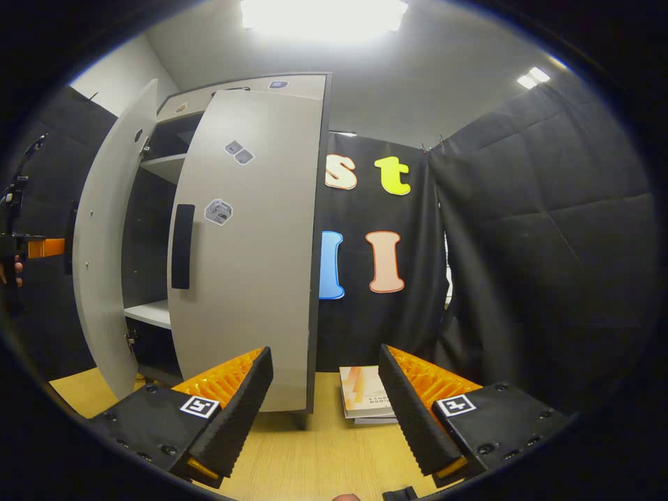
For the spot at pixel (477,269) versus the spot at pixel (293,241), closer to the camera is the spot at pixel (293,241).
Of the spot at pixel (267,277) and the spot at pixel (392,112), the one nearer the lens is the spot at pixel (267,277).
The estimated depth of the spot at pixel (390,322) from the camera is 35 inches.
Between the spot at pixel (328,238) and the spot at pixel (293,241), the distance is 18 inches.
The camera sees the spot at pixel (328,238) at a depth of 32 inches.
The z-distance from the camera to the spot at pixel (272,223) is 13 inches.
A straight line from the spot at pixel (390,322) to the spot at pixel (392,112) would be 56 inches long.
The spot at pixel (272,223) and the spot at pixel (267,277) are 4 inches apart.
